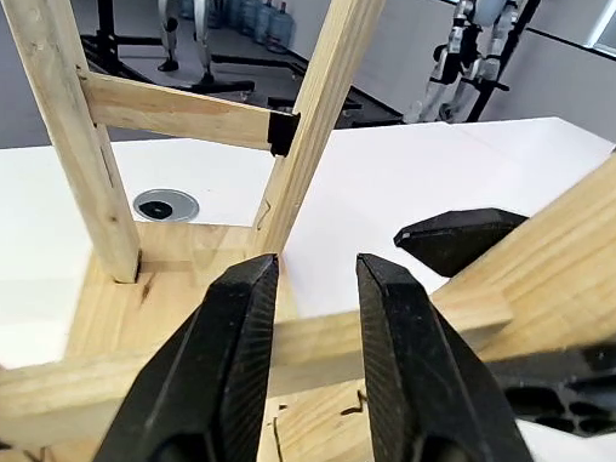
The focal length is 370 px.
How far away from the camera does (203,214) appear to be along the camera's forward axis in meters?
0.370

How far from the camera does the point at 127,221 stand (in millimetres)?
263

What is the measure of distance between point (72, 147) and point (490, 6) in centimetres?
215.1

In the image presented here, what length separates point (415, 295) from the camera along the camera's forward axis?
0.250 ft

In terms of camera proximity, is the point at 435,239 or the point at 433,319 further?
the point at 435,239

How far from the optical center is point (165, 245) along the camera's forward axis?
1.044ft

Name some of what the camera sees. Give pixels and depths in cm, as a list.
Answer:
- crossbar [46, 397]: 8.8 cm

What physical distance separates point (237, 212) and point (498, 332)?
1.030 ft

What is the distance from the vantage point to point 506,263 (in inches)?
4.04

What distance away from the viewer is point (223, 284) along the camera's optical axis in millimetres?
80

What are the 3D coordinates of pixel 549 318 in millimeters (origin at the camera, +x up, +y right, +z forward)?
(-22, 62, 91)

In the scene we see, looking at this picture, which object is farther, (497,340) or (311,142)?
(311,142)

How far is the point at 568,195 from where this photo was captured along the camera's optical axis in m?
0.092

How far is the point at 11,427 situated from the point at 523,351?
129mm

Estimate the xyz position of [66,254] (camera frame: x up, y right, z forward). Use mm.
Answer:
(-18, -185, 293)

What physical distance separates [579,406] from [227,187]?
1.244ft

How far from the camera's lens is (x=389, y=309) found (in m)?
0.071

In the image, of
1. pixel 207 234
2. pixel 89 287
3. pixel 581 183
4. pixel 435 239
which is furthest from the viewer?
pixel 207 234
